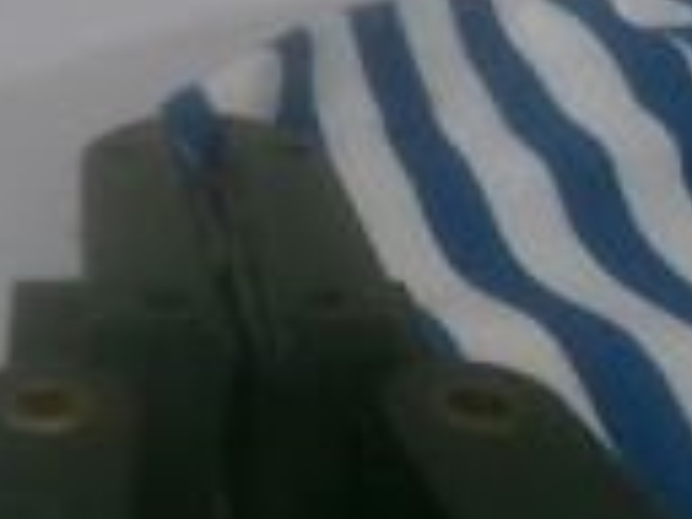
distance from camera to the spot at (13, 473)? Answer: 6.6 centimetres.
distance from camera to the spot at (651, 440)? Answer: 12.6 centimetres.
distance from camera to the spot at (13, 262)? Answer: 13.7 centimetres.
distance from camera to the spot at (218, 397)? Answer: 8.2 centimetres.
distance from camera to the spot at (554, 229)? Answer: 15.2 centimetres.
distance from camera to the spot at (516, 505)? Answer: 6.8 centimetres.
